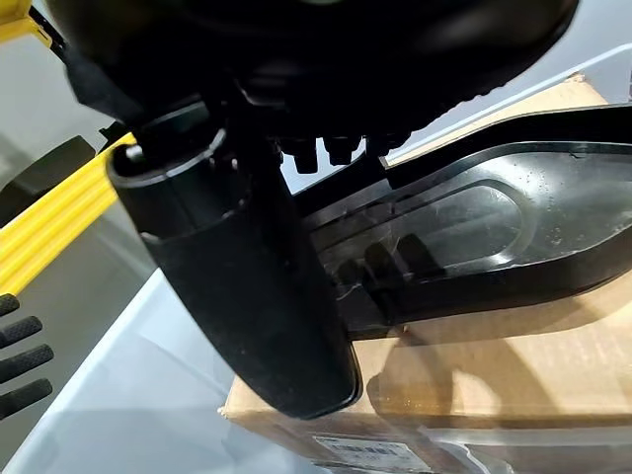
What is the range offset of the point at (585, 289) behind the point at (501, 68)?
8.0 cm
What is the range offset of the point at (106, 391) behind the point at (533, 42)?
16.5 cm
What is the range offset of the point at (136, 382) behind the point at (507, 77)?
17.2 cm
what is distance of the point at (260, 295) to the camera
6.8 cm
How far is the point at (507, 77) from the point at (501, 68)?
0.6 cm
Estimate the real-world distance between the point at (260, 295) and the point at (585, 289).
14.8 cm
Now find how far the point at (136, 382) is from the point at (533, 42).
28.5 cm
